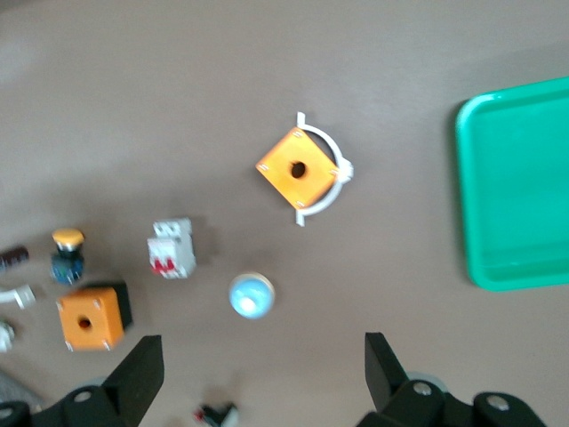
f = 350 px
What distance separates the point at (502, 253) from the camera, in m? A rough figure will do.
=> 0.48 metres
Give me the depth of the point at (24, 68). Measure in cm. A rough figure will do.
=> 49 centimetres
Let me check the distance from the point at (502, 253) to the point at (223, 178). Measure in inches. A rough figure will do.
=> 16 inches
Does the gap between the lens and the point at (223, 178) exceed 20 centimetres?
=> yes
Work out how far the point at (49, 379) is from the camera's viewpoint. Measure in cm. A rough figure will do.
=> 61 centimetres
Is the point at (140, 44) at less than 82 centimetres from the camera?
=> yes
